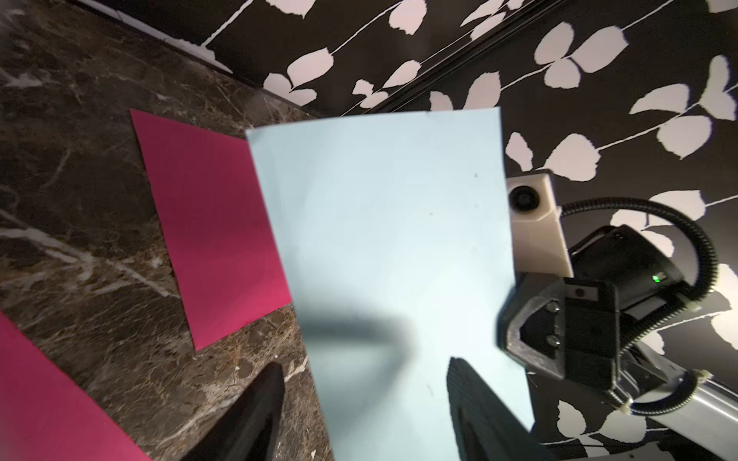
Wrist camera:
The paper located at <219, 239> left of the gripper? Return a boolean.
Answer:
true
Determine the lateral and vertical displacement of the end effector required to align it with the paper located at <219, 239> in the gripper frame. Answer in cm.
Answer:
left: 15 centimeters and down: 4 centimeters
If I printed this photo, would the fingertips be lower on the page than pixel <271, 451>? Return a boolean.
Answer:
false
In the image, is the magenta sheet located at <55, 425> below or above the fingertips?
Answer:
below
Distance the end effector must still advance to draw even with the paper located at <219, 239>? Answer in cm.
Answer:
17 centimeters
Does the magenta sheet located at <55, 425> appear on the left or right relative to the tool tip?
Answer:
left
